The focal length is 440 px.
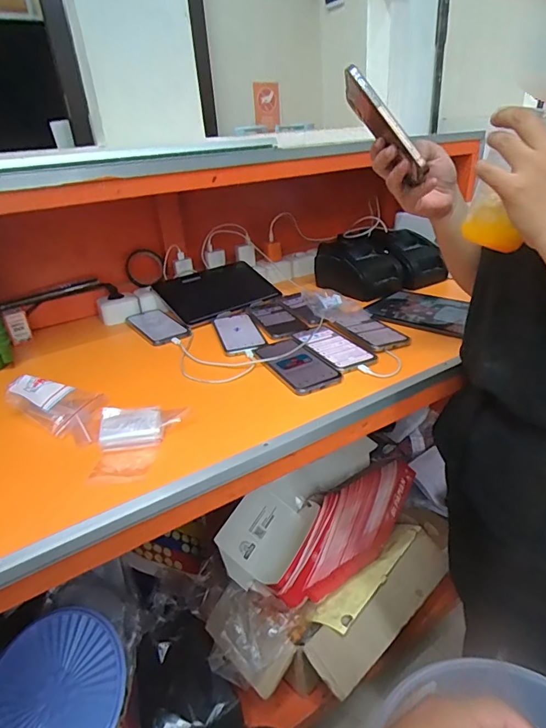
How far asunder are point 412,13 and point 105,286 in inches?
45.69

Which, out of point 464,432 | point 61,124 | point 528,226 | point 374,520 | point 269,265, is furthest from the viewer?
point 61,124

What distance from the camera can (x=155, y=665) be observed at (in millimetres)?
880

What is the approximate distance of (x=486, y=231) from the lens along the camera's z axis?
0.441 metres

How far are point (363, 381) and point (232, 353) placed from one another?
0.245 metres

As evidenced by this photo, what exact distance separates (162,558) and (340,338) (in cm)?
75.7

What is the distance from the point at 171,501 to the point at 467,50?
1590 mm

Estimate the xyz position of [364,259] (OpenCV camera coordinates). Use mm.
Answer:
(213, -243, 1012)

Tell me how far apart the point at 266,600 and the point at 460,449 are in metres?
0.537

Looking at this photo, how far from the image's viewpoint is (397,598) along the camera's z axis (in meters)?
0.913

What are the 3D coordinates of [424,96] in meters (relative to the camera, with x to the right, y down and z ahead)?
(0.475, -0.836, 1.362)

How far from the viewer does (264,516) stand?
1.028 m

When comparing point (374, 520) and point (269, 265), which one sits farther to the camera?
point (269, 265)

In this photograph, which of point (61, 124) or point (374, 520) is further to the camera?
point (61, 124)

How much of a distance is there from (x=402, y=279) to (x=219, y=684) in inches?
36.36

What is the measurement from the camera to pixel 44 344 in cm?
92.7

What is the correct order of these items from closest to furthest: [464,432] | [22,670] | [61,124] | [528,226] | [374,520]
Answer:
[528,226] → [464,432] → [22,670] → [374,520] → [61,124]

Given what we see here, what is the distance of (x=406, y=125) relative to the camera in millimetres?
1378

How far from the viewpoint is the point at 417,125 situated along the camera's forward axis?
1.401m

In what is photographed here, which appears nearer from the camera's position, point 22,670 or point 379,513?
point 22,670

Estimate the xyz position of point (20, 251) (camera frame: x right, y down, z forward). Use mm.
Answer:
(-472, -211, 813)

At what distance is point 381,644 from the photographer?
2.811 feet

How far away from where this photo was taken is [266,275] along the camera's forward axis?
1129mm
